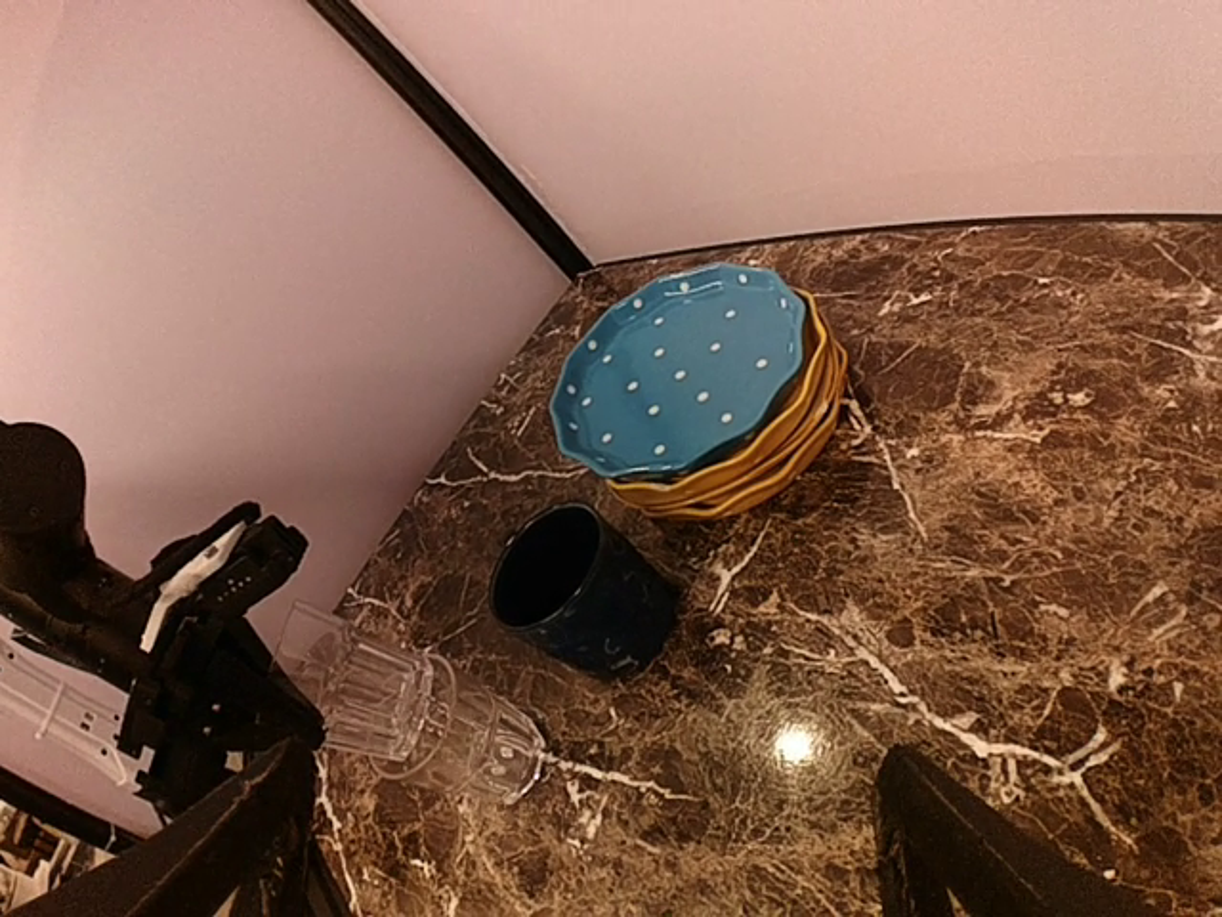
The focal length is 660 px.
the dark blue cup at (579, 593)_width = 8 centimetres
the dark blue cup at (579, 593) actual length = 12 centimetres
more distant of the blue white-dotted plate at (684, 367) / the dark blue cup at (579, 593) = the blue white-dotted plate
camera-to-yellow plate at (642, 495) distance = 42 centimetres
